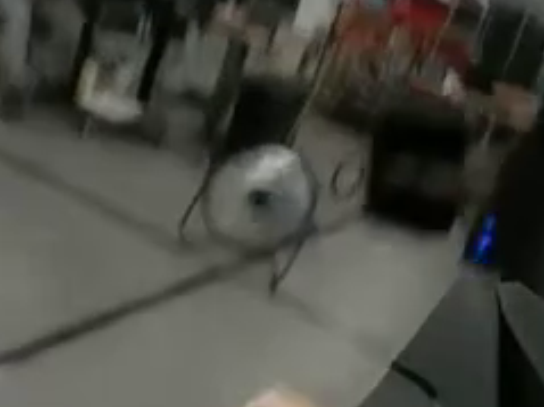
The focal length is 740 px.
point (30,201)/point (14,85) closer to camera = point (30,201)
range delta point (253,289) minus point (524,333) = 2.81 metres
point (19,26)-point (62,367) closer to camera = point (62,367)
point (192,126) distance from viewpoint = 3.83 metres
